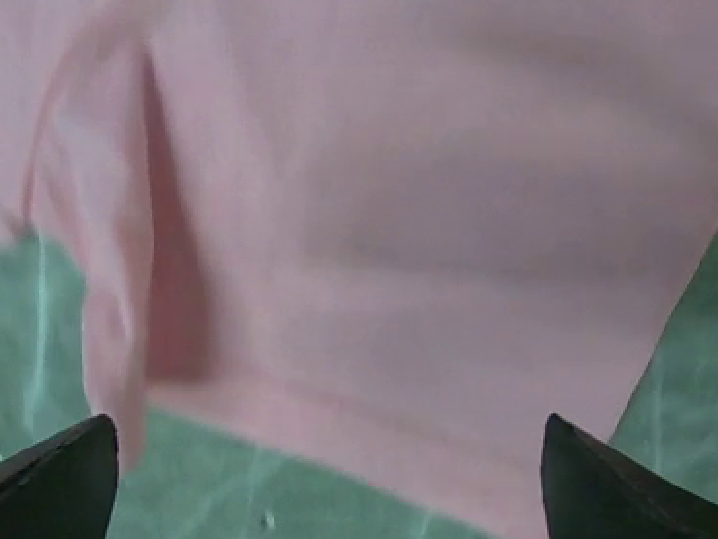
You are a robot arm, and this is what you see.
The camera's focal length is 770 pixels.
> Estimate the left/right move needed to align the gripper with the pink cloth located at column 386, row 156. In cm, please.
1.3 right
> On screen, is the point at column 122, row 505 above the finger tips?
no
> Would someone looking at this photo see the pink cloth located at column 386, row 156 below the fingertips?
no
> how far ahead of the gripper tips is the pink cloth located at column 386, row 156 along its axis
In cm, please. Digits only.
6.4
